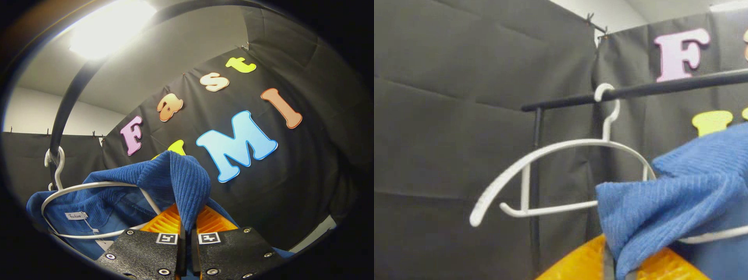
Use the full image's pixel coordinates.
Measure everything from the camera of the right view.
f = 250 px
Which one is closer to the lens, the black rail near x=706, y=79 or the jacket near x=738, y=196, in this image?
Options: the jacket | the black rail
=> the jacket
Distance of point x=427, y=200 from the lens?
Options: 75 cm | 152 cm | 37 cm
=> 75 cm
I'm trying to figure out if point x=567, y=162 or point x=630, y=247 is closer to the camera. Which?
Options: point x=567, y=162 | point x=630, y=247
=> point x=630, y=247
Quick one: depth of point x=550, y=263?
Options: 193 cm | 91 cm
=> 91 cm
Can you tell if point x=631, y=127 is closer to the camera than point x=703, y=257?
Options: No | Yes
=> No
I'd like the distance from the camera to point x=471, y=25.
Options: 55 cm | 32 cm | 93 cm
=> 93 cm
